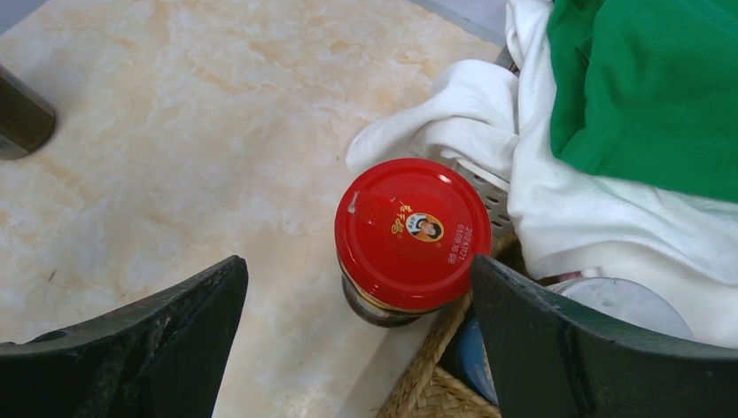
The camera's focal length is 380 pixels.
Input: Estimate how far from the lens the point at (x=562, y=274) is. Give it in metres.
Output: 0.198 meters
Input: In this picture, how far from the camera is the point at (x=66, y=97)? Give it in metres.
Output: 0.330 meters
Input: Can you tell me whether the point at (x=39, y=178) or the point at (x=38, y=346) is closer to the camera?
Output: the point at (x=38, y=346)
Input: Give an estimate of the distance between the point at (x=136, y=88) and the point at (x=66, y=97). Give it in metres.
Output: 0.059 meters
